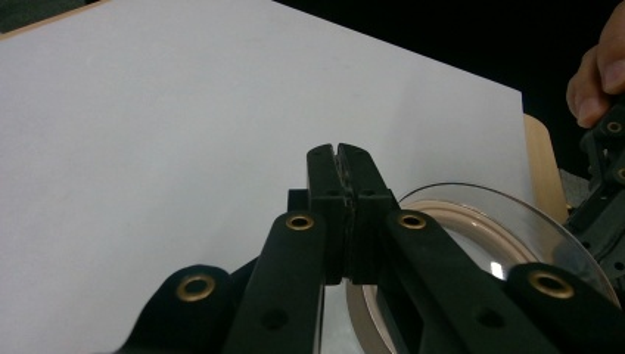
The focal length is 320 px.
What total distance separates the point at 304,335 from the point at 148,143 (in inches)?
9.55

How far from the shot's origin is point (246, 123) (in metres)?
0.288

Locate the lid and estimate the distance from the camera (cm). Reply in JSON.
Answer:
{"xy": [473, 221], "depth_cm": 13.8}

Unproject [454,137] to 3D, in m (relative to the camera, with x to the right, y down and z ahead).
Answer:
(0.152, -0.042, 0.342)

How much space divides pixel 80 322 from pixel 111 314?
0.014 metres

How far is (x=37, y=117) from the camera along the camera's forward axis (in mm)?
243

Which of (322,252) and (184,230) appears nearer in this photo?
(322,252)

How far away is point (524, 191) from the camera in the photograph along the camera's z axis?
30.7cm

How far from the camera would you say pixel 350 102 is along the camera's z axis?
1.128 feet

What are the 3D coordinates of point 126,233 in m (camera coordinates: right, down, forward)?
(-0.116, 0.035, 0.198)

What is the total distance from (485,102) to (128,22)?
439 millimetres

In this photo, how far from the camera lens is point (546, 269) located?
0.060 meters

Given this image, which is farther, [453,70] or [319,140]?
[453,70]

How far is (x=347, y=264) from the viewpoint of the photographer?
0.089 m

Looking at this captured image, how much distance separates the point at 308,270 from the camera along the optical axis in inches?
2.39

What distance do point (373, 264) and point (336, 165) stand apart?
0.116 ft

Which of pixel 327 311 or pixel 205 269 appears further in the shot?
pixel 327 311

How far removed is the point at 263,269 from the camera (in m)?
0.061
